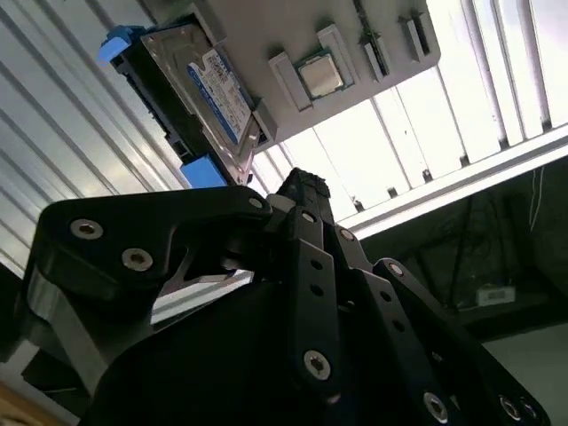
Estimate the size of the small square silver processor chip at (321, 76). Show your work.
Real size ≈ 3.5 cm
Edge pixels: (312, 58), (330, 94)
Apparent size = √((330 - 312)² + (94 - 58)²) = 40 px
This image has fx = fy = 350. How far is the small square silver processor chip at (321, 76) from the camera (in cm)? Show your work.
Distance = focal length × real size / apparent size = 350 × 3.5 / 40 = 30.6 cm
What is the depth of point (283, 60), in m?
0.310
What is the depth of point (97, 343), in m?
0.064
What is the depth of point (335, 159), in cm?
37.5
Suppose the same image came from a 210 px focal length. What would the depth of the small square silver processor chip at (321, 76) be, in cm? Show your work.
Distance = focal length × real size / apparent size = 210 × 3.5 / 40 = 18.4 cm
